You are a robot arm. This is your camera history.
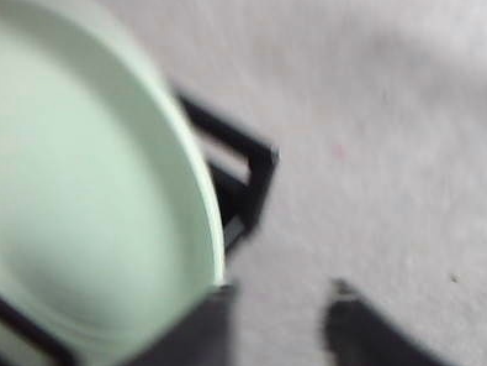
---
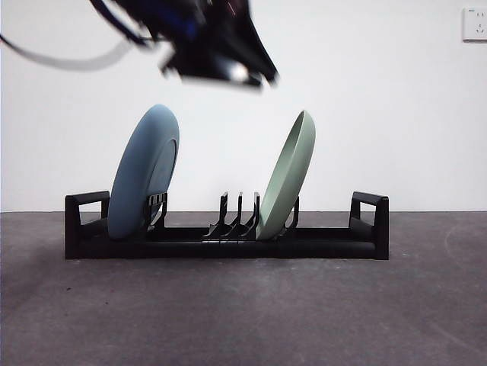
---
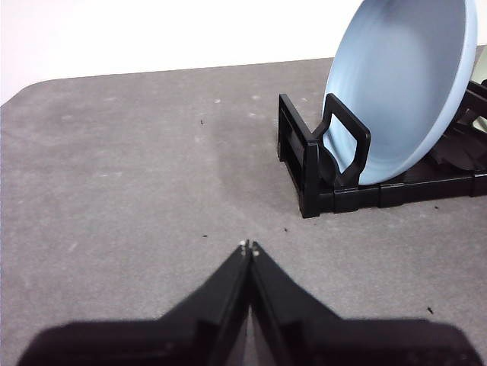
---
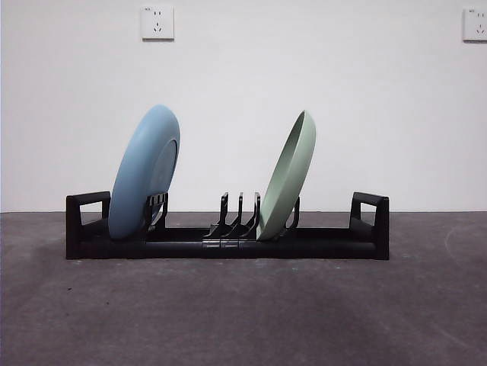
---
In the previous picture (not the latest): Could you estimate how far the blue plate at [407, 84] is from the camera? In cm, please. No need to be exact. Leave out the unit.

31

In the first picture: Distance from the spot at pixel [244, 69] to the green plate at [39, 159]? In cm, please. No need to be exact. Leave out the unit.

25

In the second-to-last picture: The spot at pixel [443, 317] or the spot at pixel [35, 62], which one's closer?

spot at pixel [443, 317]

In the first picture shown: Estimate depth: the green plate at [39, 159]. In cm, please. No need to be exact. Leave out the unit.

29

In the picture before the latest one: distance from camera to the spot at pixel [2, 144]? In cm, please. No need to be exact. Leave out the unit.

46

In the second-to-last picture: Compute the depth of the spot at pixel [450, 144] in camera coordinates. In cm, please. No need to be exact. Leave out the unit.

38

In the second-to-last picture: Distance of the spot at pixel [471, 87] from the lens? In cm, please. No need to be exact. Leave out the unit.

38

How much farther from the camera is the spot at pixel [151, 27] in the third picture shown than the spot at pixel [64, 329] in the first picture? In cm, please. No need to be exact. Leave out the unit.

37

